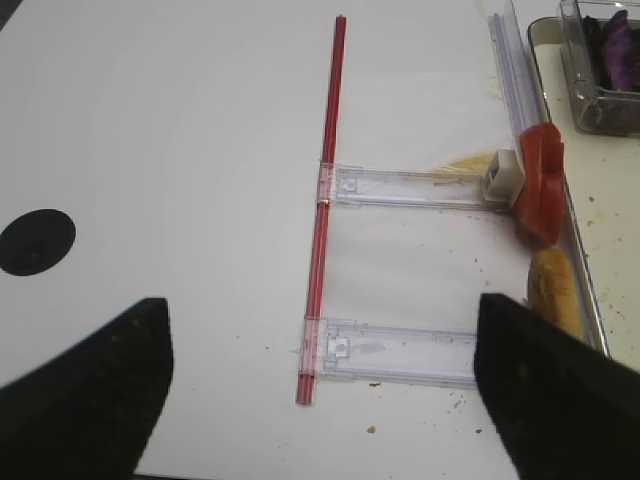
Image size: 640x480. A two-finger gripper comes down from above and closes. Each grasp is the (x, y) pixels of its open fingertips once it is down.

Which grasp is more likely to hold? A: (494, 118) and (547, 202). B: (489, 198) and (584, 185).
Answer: B

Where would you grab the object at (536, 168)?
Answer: [[480, 174], [567, 173]]

